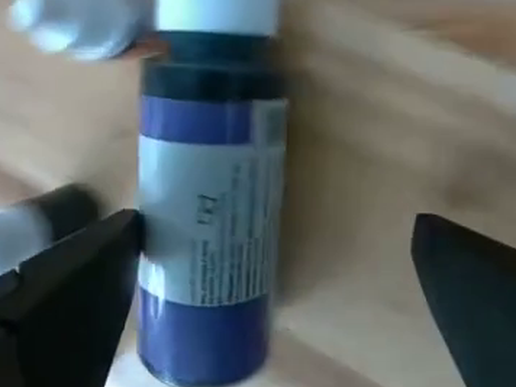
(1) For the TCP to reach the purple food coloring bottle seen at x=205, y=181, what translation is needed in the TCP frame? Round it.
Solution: Left: 2cm, up: 2cm and back: 1cm.
